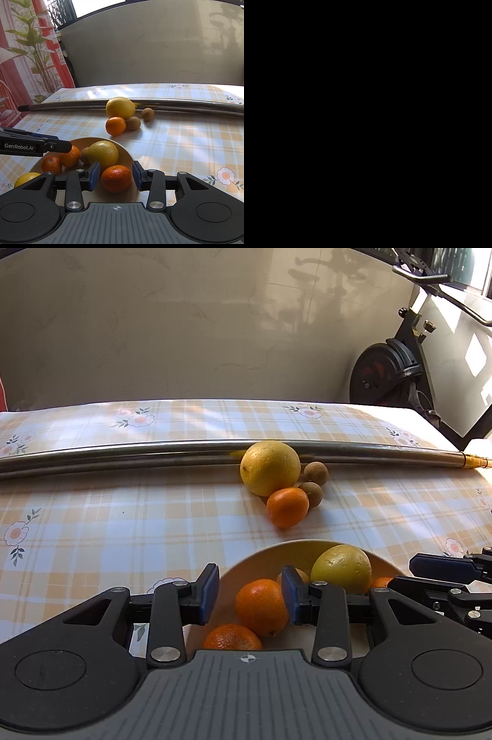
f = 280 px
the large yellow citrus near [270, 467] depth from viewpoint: 0.258m
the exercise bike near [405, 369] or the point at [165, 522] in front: the point at [165, 522]
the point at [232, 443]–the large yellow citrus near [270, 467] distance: 0.068m
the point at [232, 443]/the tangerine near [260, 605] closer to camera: the tangerine near [260, 605]
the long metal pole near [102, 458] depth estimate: 0.278m
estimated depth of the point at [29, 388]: 1.106m
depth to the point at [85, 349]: 1.086m
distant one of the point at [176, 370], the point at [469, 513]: the point at [176, 370]
